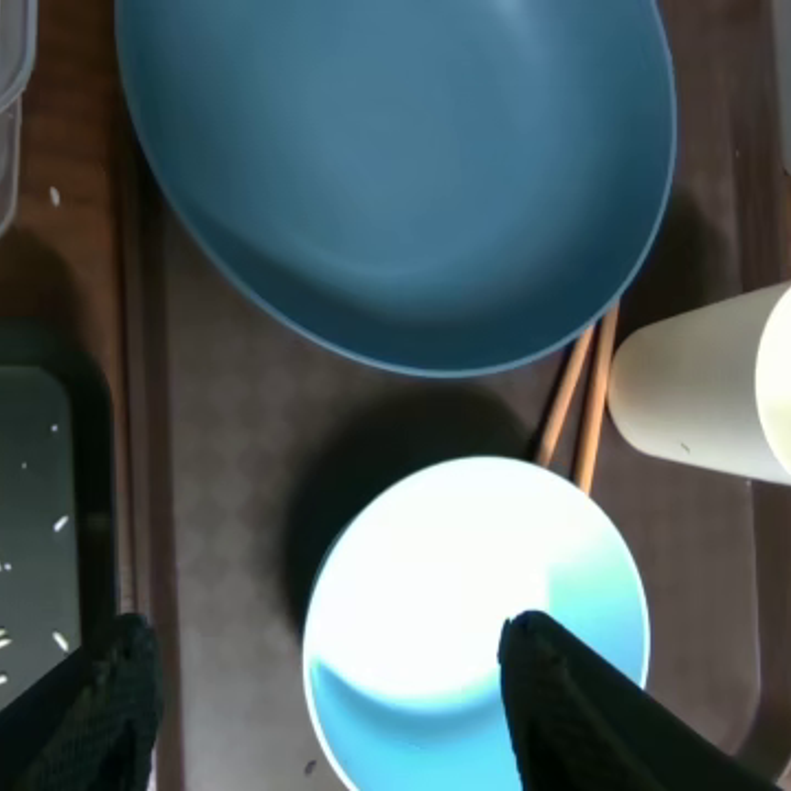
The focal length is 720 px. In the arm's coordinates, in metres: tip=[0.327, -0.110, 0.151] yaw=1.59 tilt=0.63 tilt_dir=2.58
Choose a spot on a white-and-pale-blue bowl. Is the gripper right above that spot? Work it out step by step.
White-and-pale-blue bowl: pixel (473, 605)
Spot straight below the gripper: (151, 523)
Gap right in the image ≈ 0.120 m
Gap up in the image ≈ -0.035 m
Image right, in the arm's axes = (cos(yaw), sin(yaw)) = (cos(1.59), sin(1.59)) = (-0.019, 1.000)
Image up, in the arm's axes = (-sin(yaw), cos(yaw)) = (-1.000, -0.019)
Move = gap right · image right + gap up · image up = 0.120 · (-0.019, 1.000) + (-0.035) · (-1.000, -0.019) = (0.033, 0.121) m
Goal = tip + move = (0.327, -0.110) + (0.033, 0.121) = (0.360, 0.011) m
Length of the move = √(0.033² + 0.121²) = 0.125 m
Lined up (within 0.02 m)? 0.125 ≥ 0.02, so no
